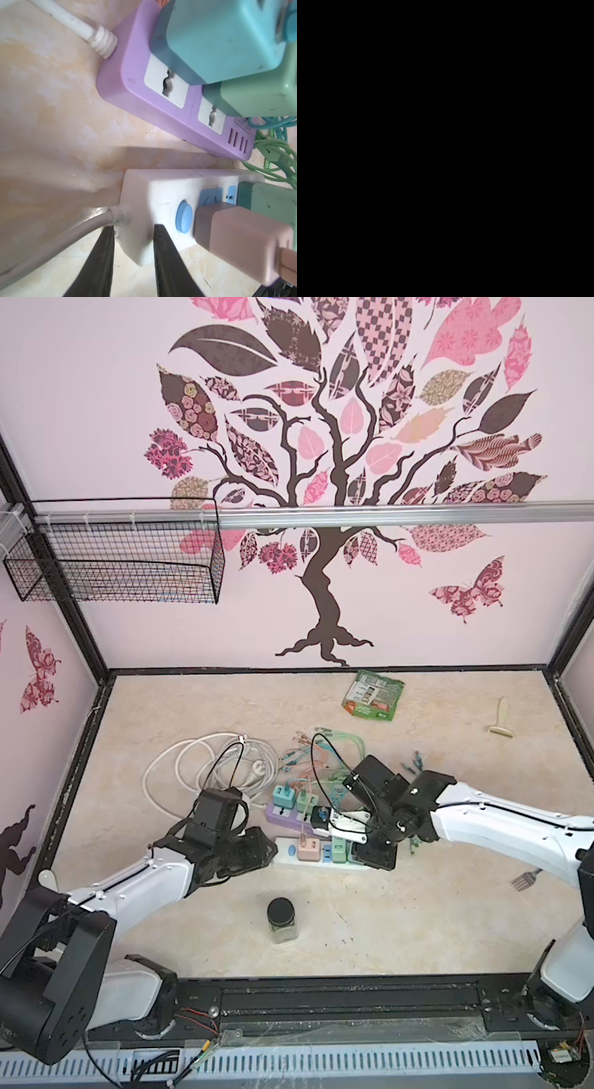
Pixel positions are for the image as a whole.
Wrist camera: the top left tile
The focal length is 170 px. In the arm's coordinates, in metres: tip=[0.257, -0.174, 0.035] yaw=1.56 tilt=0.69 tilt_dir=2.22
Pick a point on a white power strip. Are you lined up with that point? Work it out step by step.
White power strip: pixel (155, 196)
Spot straight below the gripper: (120, 226)
Gap right in the picture ≈ 0.014 m
Gap up in the picture ≈ 0.020 m
Picture right, in the arm's axes = (cos(yaw), sin(yaw)) = (cos(1.56), sin(1.56)) = (0.011, 1.000)
Picture up, in the arm's axes = (-sin(yaw), cos(yaw)) = (-1.000, 0.011)
Move = gap right × picture right + gap up × picture up = 0.014 × (0.011, 1.000) + 0.020 × (-1.000, 0.011) = (-0.020, 0.014) m
Goal = tip + move = (0.257, -0.174) + (-0.020, 0.014) = (0.237, -0.160) m
Length of the move = √((-0.020)² + 0.014²) = 0.024 m
Lined up (within 0.02 m)? 0.024 ≥ 0.02, so no
